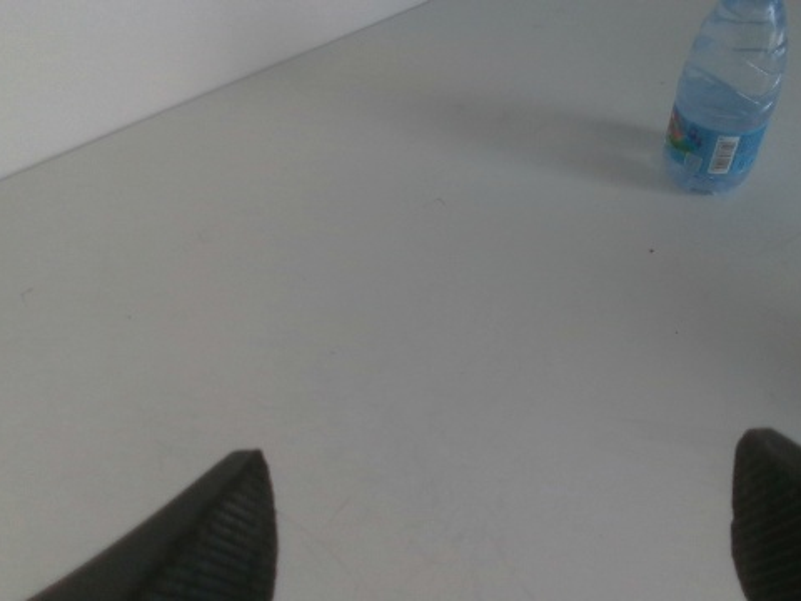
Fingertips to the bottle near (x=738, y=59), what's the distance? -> 41.8 centimetres
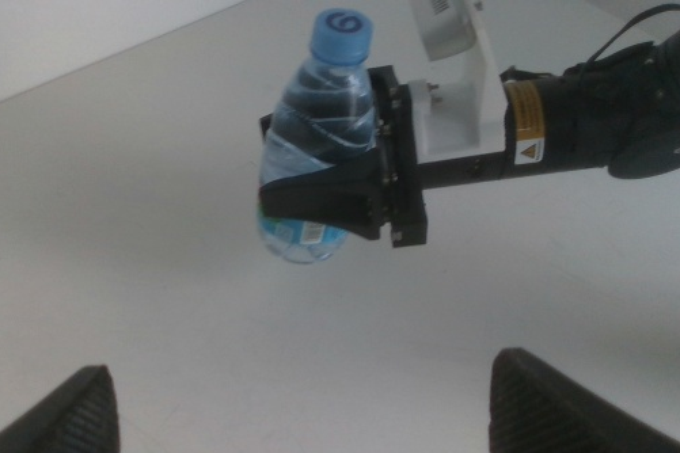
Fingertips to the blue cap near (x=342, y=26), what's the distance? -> 24.6 centimetres
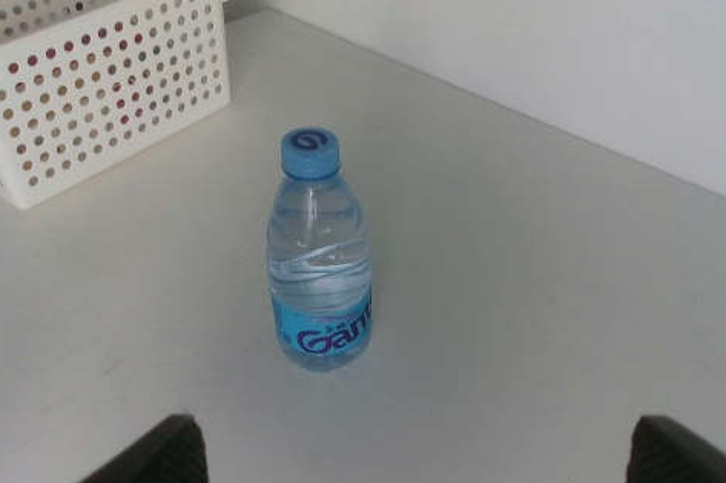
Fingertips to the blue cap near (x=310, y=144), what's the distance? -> 27.3 centimetres
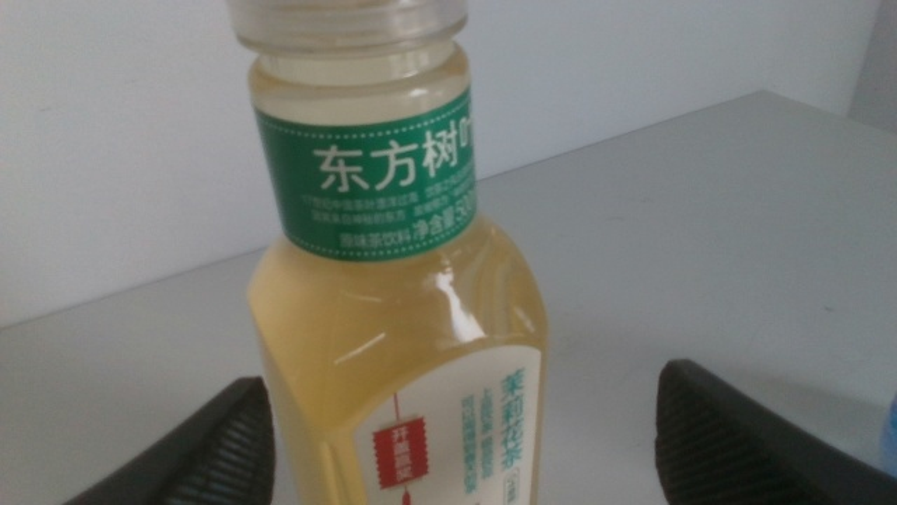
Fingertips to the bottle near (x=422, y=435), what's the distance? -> 1.9 centimetres
